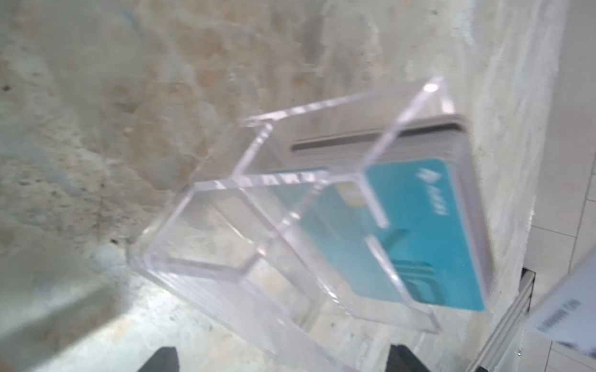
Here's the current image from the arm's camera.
farther-by the spot at <284, 102> vs the spot at <10, 316> = 49 mm
camera distance the spot at <317, 334> minus the spot at <163, 182> = 77 mm
point-to-point distance the spot at <284, 102>–the spot at <5, 216> = 96 mm
est. distance the spot at <317, 334> to the spot at <195, 79> = 143 mm
the spot at <195, 79> z distance from camera = 105 mm
